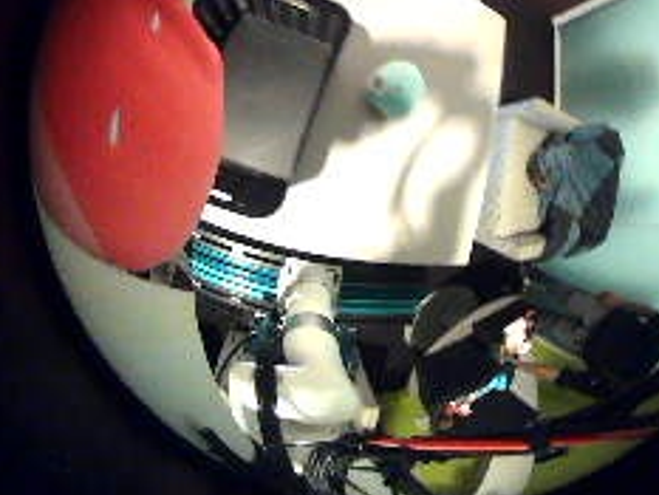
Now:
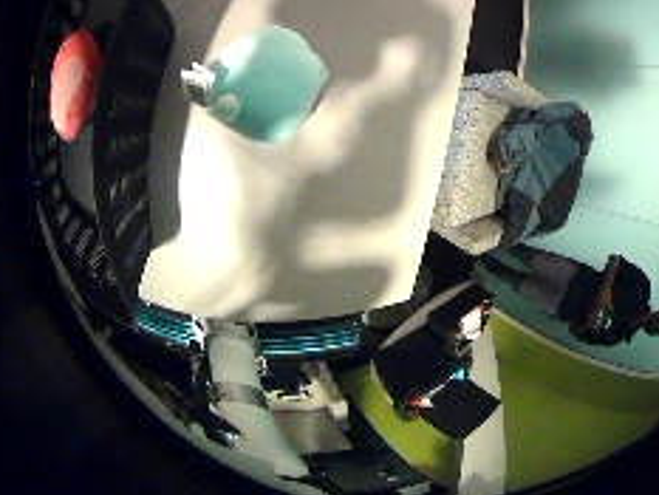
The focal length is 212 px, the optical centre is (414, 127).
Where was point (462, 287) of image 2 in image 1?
[506, 301]
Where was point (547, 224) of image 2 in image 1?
[587, 236]
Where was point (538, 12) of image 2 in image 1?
[567, 48]
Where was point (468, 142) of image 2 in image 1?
[509, 163]
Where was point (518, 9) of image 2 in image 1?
[549, 50]
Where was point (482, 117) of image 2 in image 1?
[521, 140]
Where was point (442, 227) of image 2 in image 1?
[488, 238]
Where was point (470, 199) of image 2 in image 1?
[514, 213]
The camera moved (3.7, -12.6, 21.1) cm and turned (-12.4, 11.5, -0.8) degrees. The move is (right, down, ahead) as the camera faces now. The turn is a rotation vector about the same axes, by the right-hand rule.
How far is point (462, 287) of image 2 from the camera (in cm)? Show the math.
Match in image 1: (506, 301)
Lens distortion: too large to triangulate
Depth by eye ≈ 98.5 cm
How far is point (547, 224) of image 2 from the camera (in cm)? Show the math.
Match in image 1: (587, 236)
Lens distortion: too large to triangulate
Depth by eye ≈ 104.9 cm
